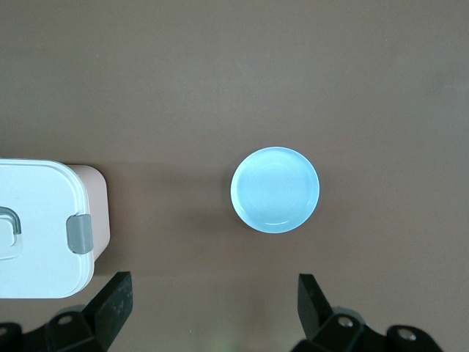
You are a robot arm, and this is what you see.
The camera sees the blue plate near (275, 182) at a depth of 60 cm.
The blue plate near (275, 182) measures 18 cm across.
